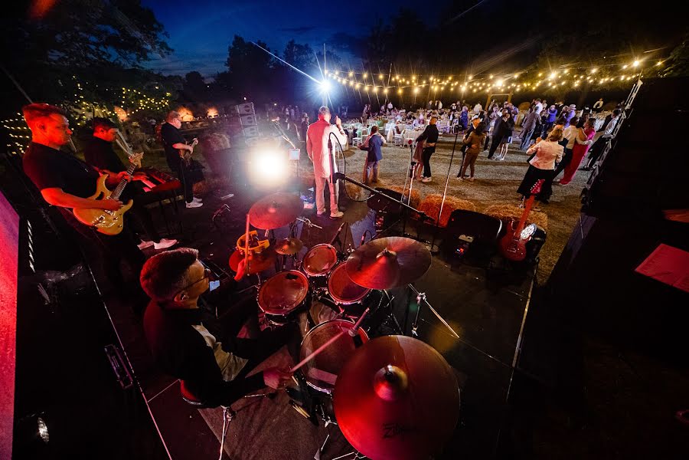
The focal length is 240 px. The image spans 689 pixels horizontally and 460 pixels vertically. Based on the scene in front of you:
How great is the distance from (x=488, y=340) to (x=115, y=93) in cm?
1363

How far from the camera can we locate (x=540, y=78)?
1917 cm

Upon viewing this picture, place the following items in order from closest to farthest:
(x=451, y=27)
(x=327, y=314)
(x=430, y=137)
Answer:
(x=327, y=314) < (x=430, y=137) < (x=451, y=27)

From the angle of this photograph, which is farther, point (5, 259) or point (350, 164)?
point (350, 164)

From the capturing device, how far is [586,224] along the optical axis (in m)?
3.57

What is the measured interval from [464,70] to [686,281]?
1408 inches

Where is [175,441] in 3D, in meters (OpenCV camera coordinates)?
(-1.82, 2.27, 2.60)

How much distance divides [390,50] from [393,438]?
44.5 metres

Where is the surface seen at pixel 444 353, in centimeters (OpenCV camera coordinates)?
(132, 164, 319)

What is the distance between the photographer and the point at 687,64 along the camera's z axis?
3.06 m

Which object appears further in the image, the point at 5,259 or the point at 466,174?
the point at 466,174

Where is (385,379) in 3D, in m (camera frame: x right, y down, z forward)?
(0.27, 0.98, 1.59)

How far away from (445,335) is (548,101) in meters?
31.0

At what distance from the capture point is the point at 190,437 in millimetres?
2621

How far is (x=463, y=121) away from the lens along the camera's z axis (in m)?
15.3

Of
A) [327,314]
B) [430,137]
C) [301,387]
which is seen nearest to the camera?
[301,387]

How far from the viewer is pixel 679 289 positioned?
2.98m

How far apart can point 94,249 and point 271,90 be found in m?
43.8

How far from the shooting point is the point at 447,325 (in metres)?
3.55

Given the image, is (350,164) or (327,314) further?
(350,164)

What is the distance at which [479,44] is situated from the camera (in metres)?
29.8

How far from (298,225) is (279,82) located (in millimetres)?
44772

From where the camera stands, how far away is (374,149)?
809 centimetres
